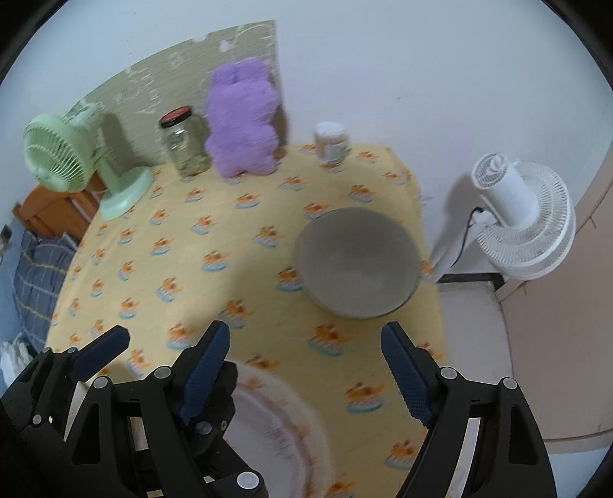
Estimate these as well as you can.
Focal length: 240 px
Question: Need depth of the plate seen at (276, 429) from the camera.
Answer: The depth is 0.165m.

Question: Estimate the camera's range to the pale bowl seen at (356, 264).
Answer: Approximately 0.269m.

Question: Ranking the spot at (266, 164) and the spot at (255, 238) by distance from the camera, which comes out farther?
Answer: It's the spot at (266, 164).

